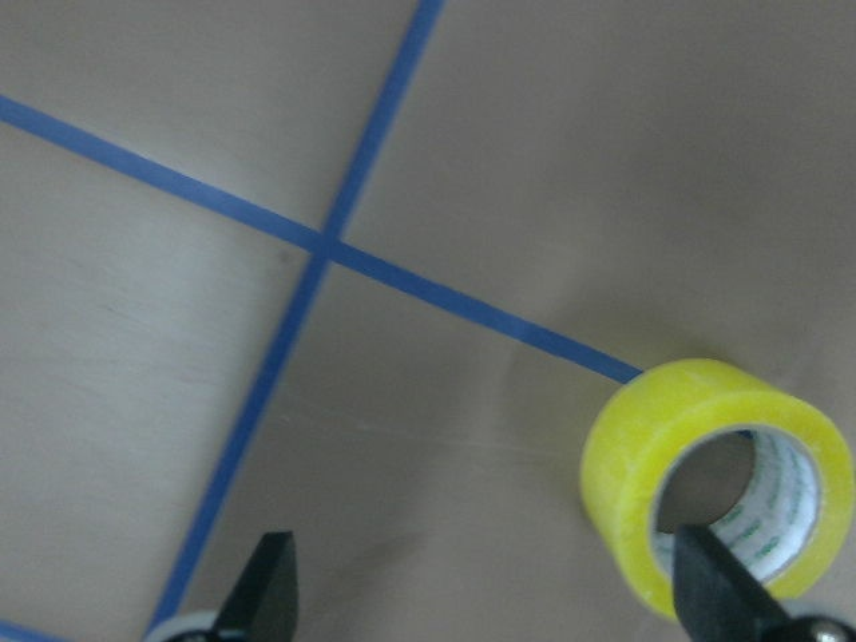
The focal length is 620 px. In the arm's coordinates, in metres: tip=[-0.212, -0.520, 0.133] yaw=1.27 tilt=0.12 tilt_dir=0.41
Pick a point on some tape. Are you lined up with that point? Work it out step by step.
Tape: at (785, 528)
Spot straight below the gripper: (433, 383)
Gap right in the picture ≈ 0.164 m
Gap up in the picture ≈ -0.067 m
Picture right, in the arm's axes = (cos(yaw), sin(yaw)) = (cos(1.27), sin(1.27)) = (0.296, 0.955)
Picture up, in the arm's axes = (-sin(yaw), cos(yaw)) = (-0.955, 0.296)
Move = gap right × picture right + gap up × picture up = 0.164 × (0.296, 0.955) + (-0.067) × (-0.955, 0.296) = (0.113, 0.137) m
New position = tip + move = (-0.212, -0.520) + (0.113, 0.137) = (-0.099, -0.383) m
Length of the move = √(0.113² + 0.137²) = 0.178 m
Lined up (within 0.02 m)? 0.178 ≥ 0.02, so no
